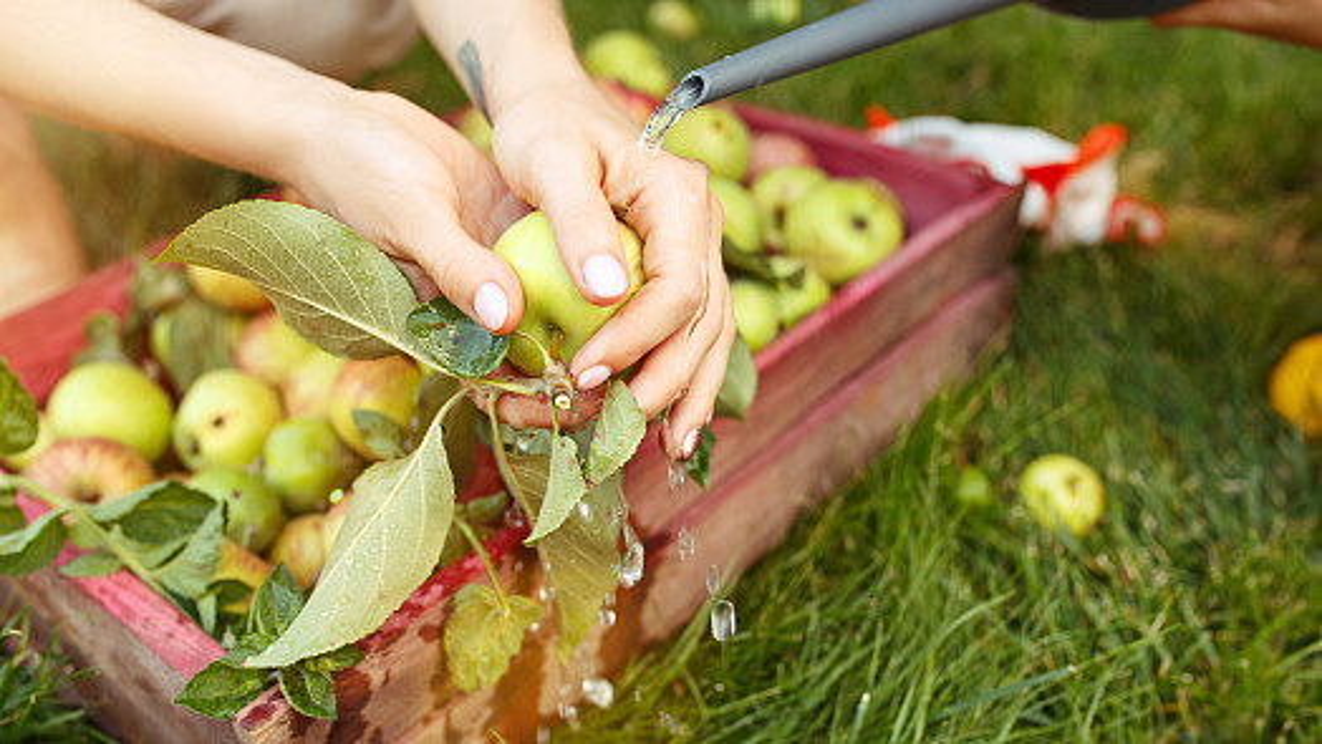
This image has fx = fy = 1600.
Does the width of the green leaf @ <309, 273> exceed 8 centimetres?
Nope

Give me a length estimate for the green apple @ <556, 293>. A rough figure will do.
6 centimetres

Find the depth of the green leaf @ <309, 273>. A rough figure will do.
60 centimetres

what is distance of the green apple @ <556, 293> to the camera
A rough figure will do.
61 centimetres

